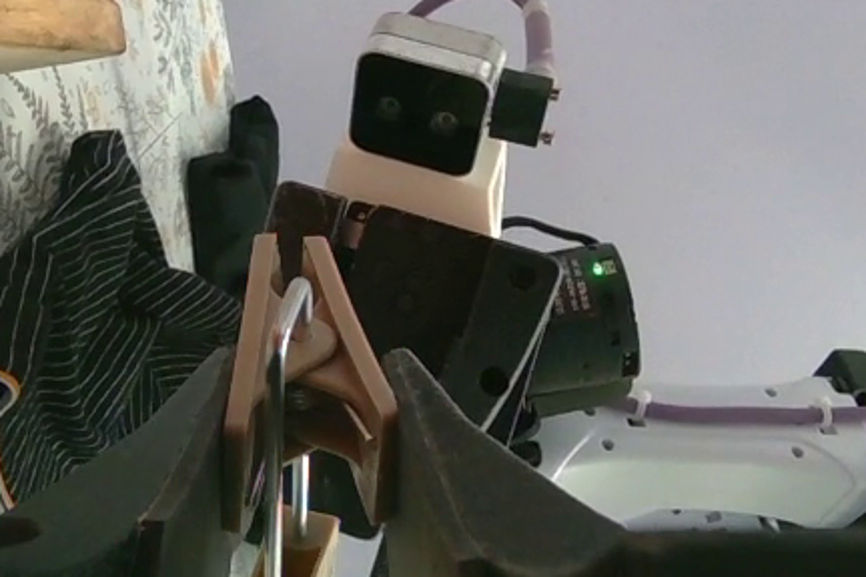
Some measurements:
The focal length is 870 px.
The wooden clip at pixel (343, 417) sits 1.6cm from the gripper's fingertips.
